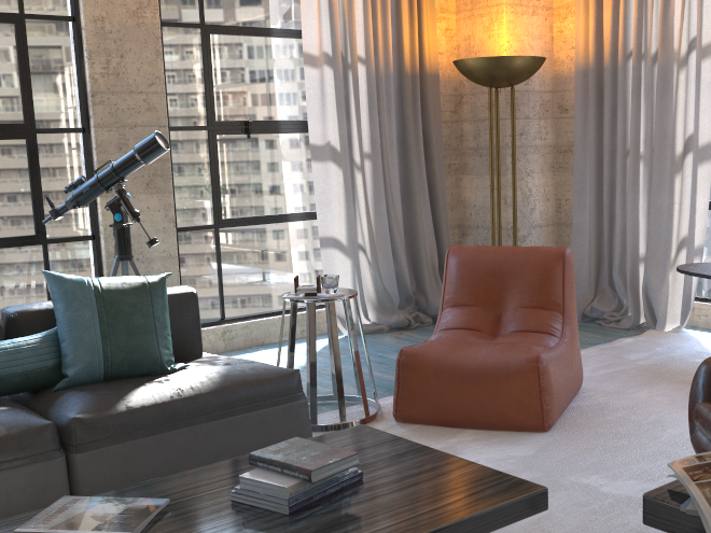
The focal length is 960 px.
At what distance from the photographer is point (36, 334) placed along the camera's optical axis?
3.96 metres

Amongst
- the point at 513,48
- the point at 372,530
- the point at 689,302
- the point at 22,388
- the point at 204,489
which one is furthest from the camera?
the point at 513,48

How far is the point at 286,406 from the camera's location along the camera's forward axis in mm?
4067

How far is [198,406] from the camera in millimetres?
3835

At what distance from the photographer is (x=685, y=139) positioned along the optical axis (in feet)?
19.9

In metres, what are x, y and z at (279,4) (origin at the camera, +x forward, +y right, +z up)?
(6.42, -0.49, 1.72)

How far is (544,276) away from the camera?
4711mm

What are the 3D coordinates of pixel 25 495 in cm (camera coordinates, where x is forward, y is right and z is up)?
(346, -117, -81)

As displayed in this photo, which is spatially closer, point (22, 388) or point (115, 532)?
point (115, 532)

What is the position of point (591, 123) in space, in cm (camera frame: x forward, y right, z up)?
(662, 165, 100)

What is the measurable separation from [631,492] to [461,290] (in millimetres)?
1693

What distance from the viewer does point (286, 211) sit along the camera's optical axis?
6.57 meters

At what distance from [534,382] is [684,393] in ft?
3.32

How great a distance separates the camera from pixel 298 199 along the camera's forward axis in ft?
21.7

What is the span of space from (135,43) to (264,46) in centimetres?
92

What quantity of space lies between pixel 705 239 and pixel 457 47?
7.98ft

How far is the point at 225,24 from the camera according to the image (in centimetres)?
621

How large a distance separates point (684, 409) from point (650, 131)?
2.43m

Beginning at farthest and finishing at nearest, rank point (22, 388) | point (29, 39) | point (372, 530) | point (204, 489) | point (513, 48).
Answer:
point (513, 48) > point (29, 39) > point (22, 388) > point (204, 489) > point (372, 530)

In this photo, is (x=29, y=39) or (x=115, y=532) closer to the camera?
(x=115, y=532)

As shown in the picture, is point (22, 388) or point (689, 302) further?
point (689, 302)

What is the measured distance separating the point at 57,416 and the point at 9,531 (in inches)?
42.6

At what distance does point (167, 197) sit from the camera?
19.6 ft
